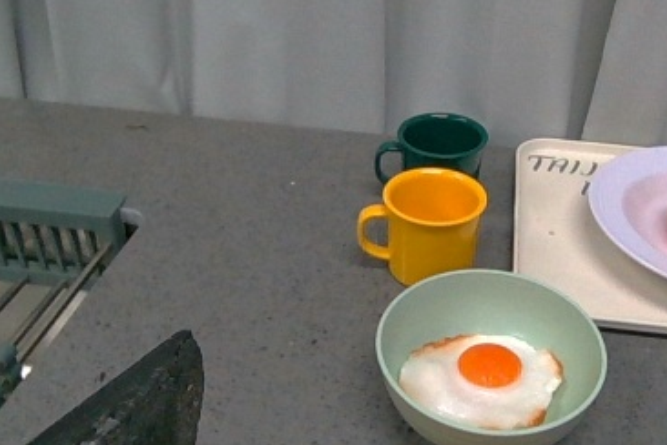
What depth does the camera see the pale green bowl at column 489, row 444 at?
Approximately 37.8 cm

